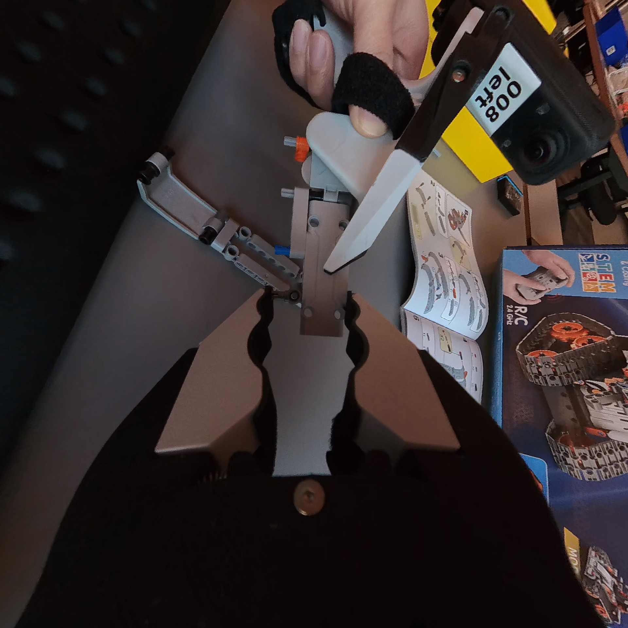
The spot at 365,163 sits 132 mm from the camera.
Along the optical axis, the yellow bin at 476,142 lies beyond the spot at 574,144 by 186 mm.
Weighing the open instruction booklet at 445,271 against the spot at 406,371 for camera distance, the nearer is the spot at 406,371.
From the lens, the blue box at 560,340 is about 251 mm away.
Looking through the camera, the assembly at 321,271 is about 139 mm away.
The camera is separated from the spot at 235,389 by 77 mm.
